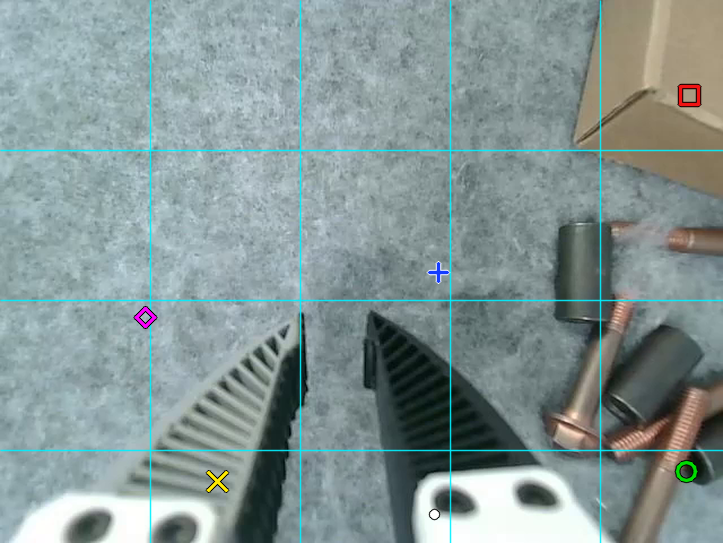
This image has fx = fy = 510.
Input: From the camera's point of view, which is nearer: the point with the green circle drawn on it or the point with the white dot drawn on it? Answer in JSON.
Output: {"estimate": "point with the white dot drawn on it"}
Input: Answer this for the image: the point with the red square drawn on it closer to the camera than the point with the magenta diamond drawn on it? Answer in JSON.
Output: {"estimate": false}
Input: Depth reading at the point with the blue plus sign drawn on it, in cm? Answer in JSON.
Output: {"estimate_cm": 18.7}
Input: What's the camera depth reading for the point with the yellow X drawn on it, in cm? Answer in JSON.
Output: {"estimate_cm": 8.1}
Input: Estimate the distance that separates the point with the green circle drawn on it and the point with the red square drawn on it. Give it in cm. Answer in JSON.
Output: {"estimate_cm": 14.7}
